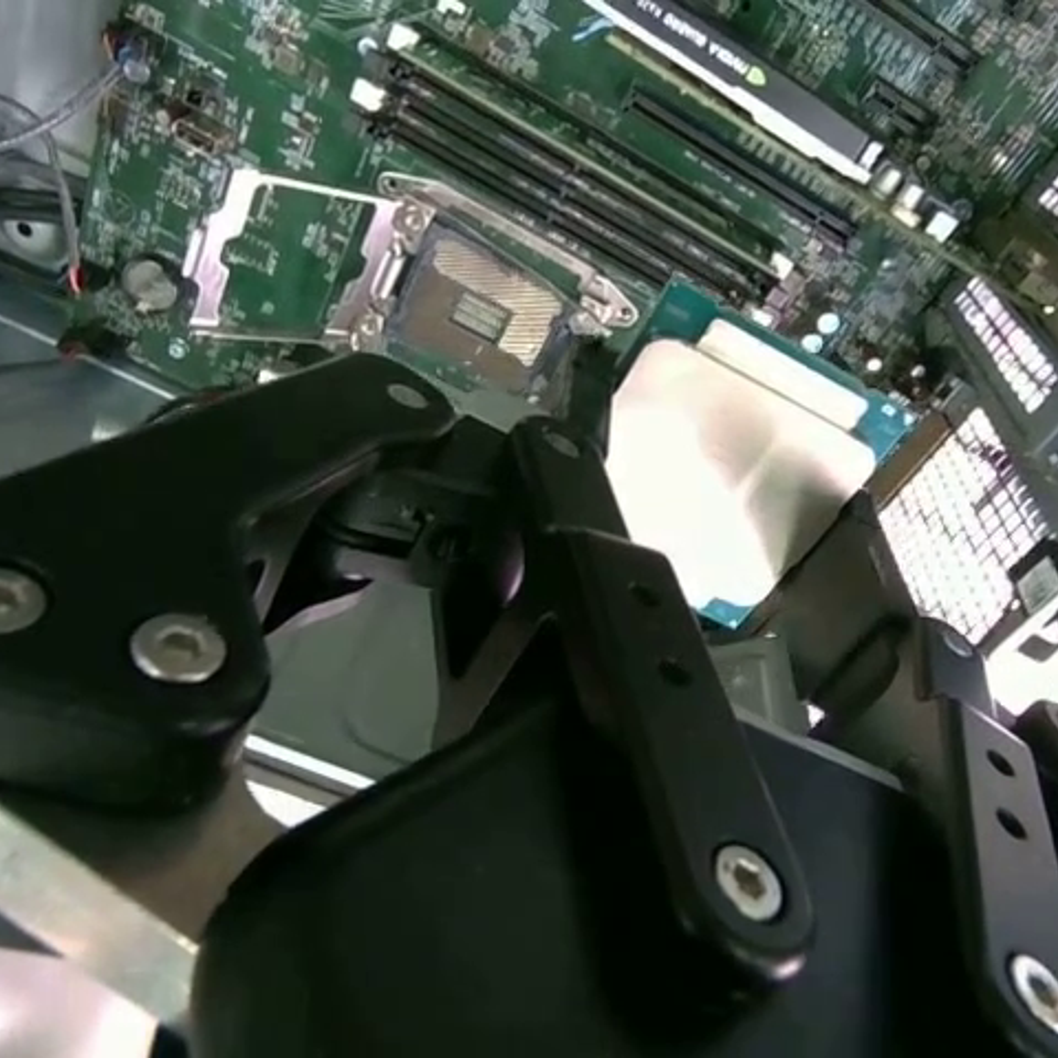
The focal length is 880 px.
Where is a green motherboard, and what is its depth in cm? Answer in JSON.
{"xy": [558, 133], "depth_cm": 26.7}
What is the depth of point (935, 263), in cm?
31.1
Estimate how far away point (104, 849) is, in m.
0.062
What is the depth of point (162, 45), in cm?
27.6
